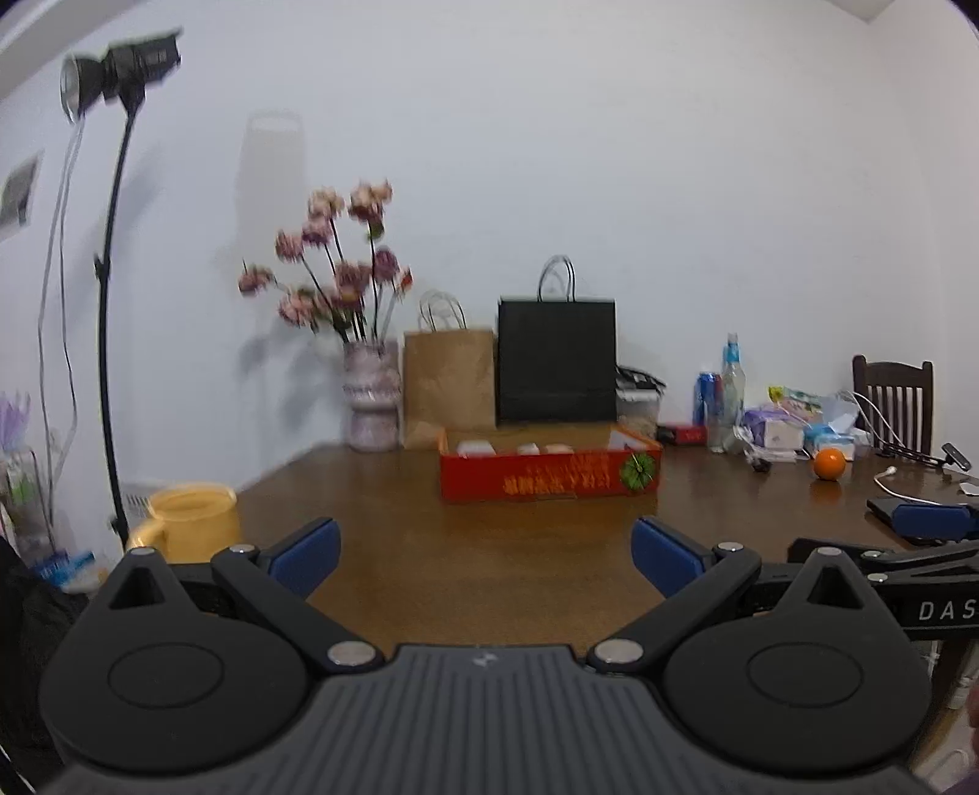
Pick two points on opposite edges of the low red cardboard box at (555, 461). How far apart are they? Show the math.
Actual size ≈ 32.5 cm
Edges: (439, 466), (661, 457)
Size in pixels = √((661 - 439)² + (466 - 457)²) = 222 px
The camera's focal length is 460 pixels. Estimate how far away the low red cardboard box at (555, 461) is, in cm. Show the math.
Distance = focal length × actual size / size in pixels = 460 × 32.5 / 222 = 67.3 cm
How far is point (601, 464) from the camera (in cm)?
63.8
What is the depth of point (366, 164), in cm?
100.5
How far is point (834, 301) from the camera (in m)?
1.038
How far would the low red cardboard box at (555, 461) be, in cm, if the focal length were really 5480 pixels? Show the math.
Distance = focal length × actual size / size in pixels = 5480 × 32.5 / 222 = 802.3 cm
